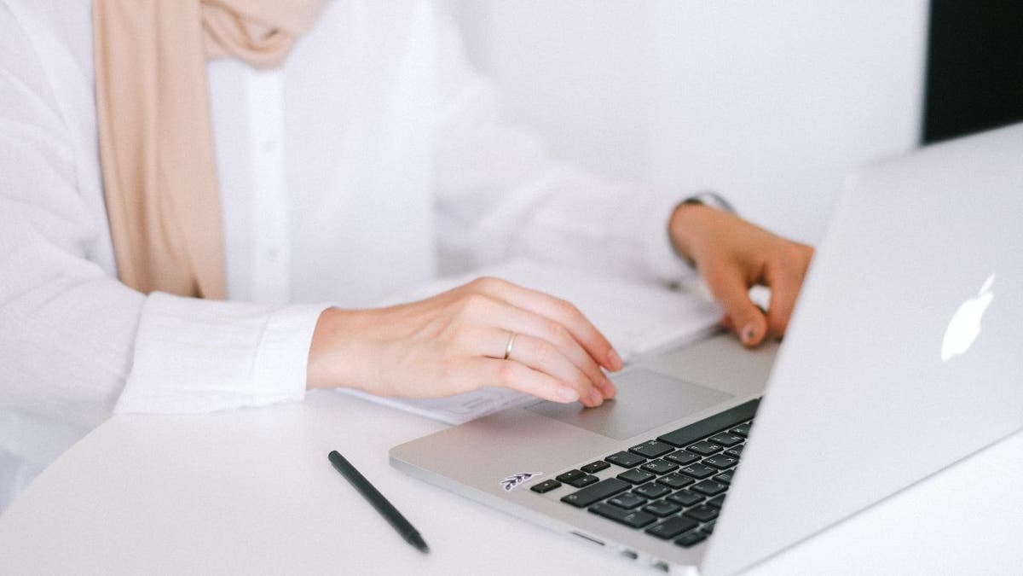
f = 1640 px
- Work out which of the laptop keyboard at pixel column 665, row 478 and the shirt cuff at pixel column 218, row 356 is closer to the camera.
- Looking at the laptop keyboard at pixel column 665, row 478 and the shirt cuff at pixel column 218, row 356, what sits nearer the lens is the laptop keyboard.
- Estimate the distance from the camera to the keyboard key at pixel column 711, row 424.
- Along the camera's viewing axis, the keyboard key at pixel column 711, row 424 is 93.9 cm out.
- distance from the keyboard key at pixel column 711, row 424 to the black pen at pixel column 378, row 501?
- Between the keyboard key at pixel column 711, row 424 and the black pen at pixel column 378, row 501, the distance is 20.4 cm.
